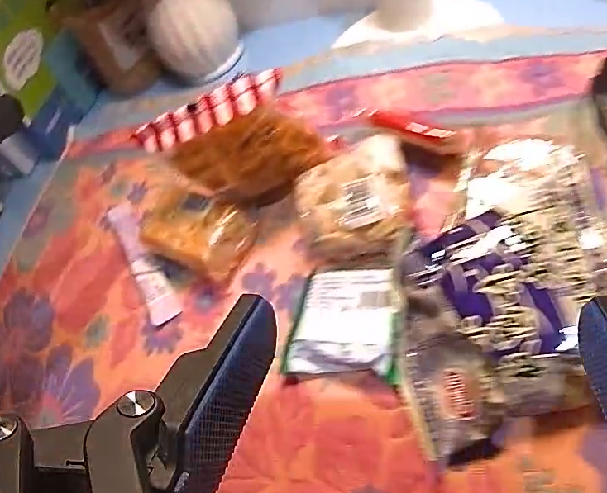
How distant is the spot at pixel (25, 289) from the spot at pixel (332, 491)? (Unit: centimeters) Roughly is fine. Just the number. 35
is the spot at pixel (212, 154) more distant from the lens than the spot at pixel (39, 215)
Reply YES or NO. NO
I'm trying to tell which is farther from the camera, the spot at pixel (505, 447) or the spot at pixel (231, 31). spot at pixel (231, 31)
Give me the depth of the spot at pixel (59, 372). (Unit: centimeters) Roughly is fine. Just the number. 36
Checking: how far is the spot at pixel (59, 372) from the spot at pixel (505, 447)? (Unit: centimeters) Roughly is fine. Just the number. 32
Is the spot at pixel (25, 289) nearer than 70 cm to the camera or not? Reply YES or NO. YES
